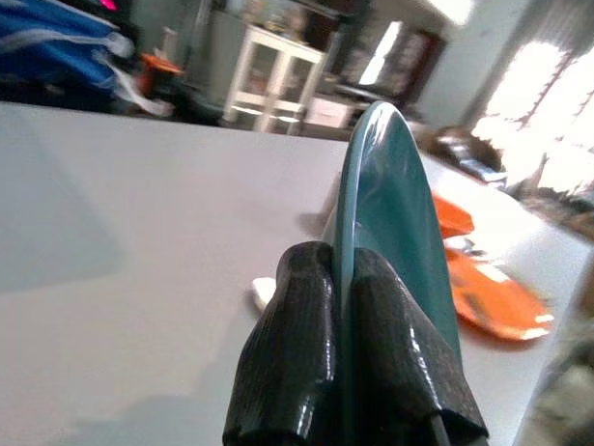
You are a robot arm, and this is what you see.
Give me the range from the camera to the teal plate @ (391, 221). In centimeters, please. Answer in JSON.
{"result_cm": 19.2}
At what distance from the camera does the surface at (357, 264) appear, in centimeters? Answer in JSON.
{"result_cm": 7.9}
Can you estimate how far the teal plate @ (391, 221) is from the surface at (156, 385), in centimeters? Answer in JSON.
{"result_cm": 17.2}
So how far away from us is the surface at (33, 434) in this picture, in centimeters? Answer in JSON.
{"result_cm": 19.4}
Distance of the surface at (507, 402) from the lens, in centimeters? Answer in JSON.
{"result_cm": 35.1}
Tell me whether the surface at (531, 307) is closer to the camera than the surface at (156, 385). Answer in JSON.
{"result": false}
